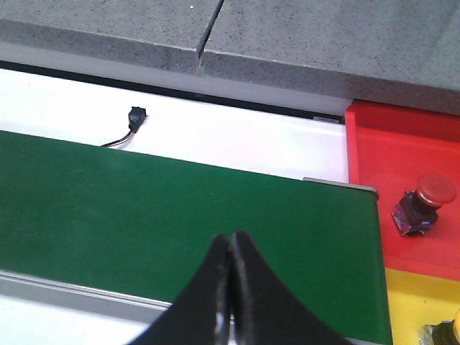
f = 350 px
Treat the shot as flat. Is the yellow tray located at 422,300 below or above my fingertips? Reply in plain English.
In the shot, the yellow tray located at 422,300 is below the fingertips.
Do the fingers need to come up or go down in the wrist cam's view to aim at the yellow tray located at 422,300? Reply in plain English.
Seen from the hand camera, aiming at the yellow tray calls for a shift down.
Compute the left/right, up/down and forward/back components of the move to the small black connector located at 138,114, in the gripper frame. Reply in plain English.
In the gripper's frame, the offset from the fingertips to the small black connector located at 138,114 is 134mm to the left, 40mm down and 399mm forward.
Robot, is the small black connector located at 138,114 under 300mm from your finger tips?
nope
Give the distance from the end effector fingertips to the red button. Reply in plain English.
The red button sits 325mm from the gripper's fingertips.
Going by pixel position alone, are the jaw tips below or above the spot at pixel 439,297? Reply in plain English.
In the photo, the jaw tips are above the spot at pixel 439,297.
